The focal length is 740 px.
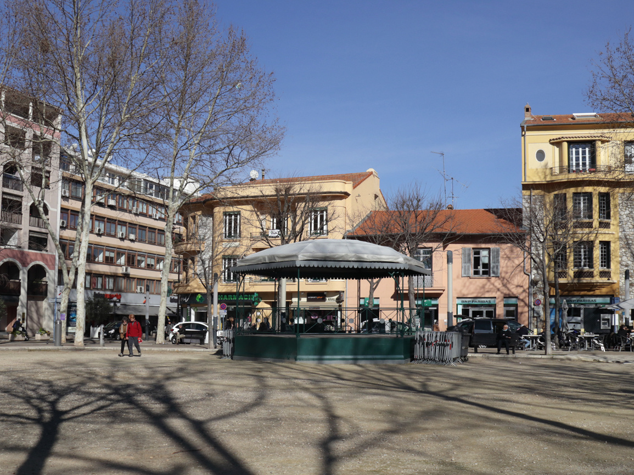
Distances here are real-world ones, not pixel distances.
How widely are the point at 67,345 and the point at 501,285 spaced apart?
25.3 m

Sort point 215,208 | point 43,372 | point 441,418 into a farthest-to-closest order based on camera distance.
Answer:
point 215,208, point 43,372, point 441,418

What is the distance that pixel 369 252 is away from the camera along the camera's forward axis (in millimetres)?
20698

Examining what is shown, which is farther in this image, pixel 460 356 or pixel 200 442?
pixel 460 356

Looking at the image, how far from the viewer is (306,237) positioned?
49910mm

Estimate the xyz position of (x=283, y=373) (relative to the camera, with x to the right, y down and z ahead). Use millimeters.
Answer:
(-762, 3108, 17051)

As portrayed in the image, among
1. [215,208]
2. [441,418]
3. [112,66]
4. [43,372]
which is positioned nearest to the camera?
[441,418]

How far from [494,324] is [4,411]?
2911cm

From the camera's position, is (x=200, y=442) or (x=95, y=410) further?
(x=95, y=410)

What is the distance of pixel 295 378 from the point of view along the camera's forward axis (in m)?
15.9

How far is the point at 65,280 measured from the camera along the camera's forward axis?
3176 centimetres

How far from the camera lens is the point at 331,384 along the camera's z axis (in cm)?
1477

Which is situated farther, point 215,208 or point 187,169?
point 215,208

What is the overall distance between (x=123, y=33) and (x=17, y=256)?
2844cm

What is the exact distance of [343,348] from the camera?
2049 cm

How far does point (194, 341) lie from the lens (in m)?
43.1

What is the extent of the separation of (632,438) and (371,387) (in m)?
6.14

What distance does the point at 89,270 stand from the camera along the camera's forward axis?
6362cm

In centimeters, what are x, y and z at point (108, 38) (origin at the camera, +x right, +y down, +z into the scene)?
(-821, -785, 2929)

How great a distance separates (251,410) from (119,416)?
1.86 meters

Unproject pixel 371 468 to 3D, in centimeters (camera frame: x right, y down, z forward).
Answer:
(53, 221, 719)

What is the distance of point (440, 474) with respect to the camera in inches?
273

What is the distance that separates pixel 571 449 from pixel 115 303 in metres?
39.2
